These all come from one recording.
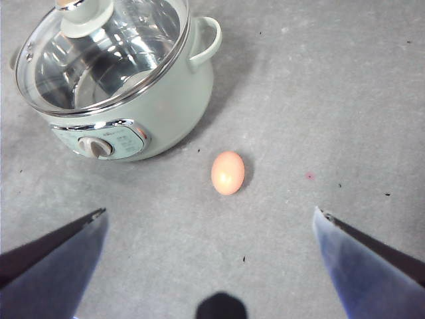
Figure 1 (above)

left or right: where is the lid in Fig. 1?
left
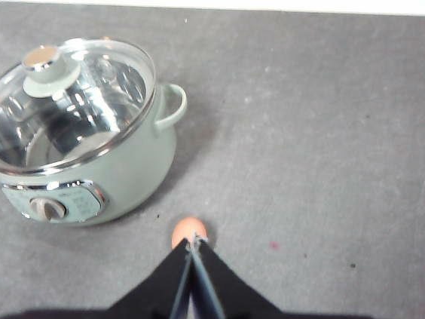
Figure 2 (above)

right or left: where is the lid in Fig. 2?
left
